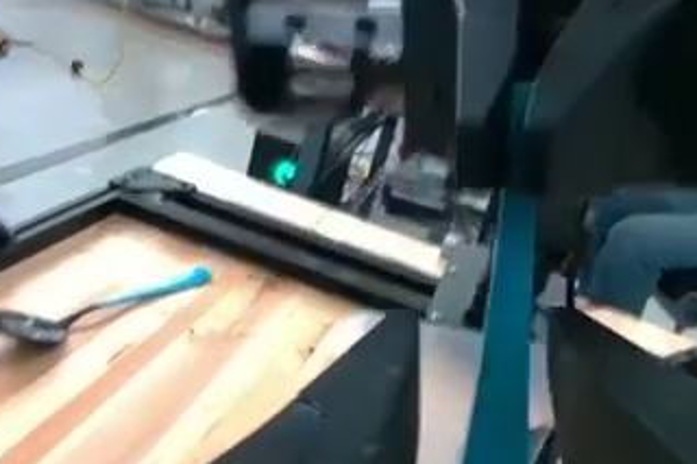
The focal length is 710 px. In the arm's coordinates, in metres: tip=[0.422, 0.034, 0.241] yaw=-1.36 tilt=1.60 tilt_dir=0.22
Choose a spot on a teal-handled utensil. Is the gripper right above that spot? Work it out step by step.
Teal-handled utensil: pixel (491, 364)
Where the gripper would land: below the image
Gap right in the image ~ -0.002 m
Gap up in the image ~ -0.015 m (measured parallel to the ground, though from here the point appears above the landing spot)
Image right, in the arm's axes = (cos(yaw), sin(yaw)) = (cos(-1.36), sin(-1.36)) = (0.209, -0.978)
Image up, in the arm's axes = (-sin(yaw), cos(yaw)) = (0.978, 0.209)
Move = gap right * image right + gap up * image up = -0.002 * (0.209, -0.978) + (-0.015) * (0.978, 0.209) = (-0.015, -0.001) m
Target = tip + move = (0.422, 0.034) + (-0.015, -0.001) = (0.407, 0.033) m
Distance to move = sqrt((-0.015)**2 + (-0.001)**2) = 0.015 m
Lined up (within 0.02 m)? 0.015 < 0.02, so yes
